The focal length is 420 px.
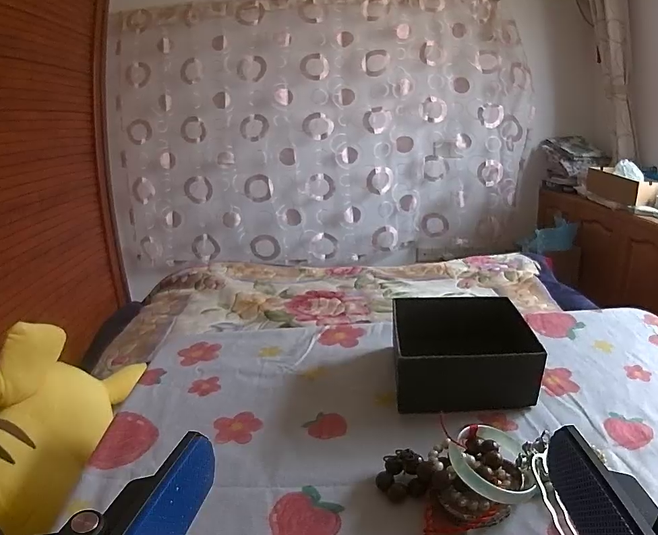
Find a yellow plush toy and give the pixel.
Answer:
(15, 424)

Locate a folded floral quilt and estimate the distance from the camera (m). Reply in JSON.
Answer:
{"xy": [342, 296], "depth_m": 1.321}

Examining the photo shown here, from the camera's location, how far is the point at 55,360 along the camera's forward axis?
0.565 meters

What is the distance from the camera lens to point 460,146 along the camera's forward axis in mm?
2107

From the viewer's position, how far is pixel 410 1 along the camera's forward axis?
73.81 inches

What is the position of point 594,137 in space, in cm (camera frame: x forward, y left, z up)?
(202.7, -153.9, 83.3)

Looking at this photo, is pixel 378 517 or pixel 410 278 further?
pixel 410 278

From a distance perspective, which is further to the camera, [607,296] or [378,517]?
[607,296]

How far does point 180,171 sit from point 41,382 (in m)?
1.740

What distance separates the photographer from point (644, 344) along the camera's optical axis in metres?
0.396

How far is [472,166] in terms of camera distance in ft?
7.020

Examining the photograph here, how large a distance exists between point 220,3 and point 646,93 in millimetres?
2307

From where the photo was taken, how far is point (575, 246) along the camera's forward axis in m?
1.818

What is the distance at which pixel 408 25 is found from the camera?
191.6cm

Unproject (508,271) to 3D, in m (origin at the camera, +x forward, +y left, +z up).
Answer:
(1.368, -0.630, -0.005)

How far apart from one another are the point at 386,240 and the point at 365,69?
0.945 metres

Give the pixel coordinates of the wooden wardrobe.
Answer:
(5, 127)

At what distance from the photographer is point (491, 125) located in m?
2.069

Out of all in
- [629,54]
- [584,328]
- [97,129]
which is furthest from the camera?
[629,54]

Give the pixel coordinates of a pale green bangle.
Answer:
(487, 468)

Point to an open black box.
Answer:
(466,353)

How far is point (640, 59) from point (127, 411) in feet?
8.455
